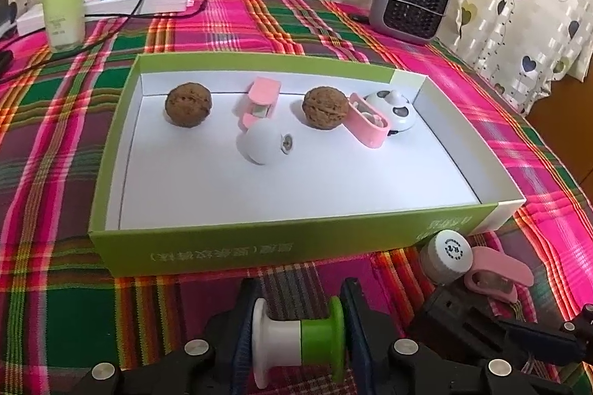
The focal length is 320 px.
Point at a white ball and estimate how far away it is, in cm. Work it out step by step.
Location: (263, 141)
Opposite edges: (251, 160), (278, 128)
Span in the image = √((278 − 251)² + (160 − 128)²) = 42 px
Actual span ≈ 2.4 cm
Distance = focal length × actual span / span in the image = 320 × 2.4 / 42 = 18.3 cm
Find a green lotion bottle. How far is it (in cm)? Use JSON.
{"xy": [64, 38], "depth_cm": 22.3}
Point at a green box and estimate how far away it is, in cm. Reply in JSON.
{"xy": [144, 197], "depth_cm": 15.1}
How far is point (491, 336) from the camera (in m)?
0.115
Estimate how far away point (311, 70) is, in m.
0.224
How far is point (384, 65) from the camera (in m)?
0.326
